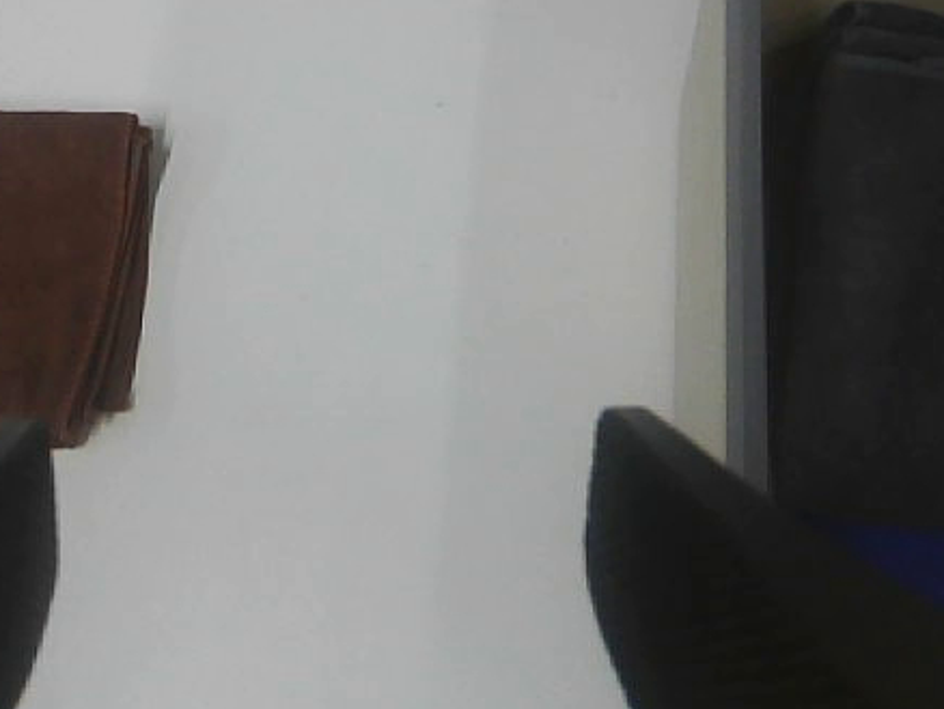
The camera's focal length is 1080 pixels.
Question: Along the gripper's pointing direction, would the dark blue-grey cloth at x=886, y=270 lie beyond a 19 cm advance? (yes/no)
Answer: Yes.

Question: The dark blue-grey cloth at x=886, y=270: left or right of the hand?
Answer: Right.

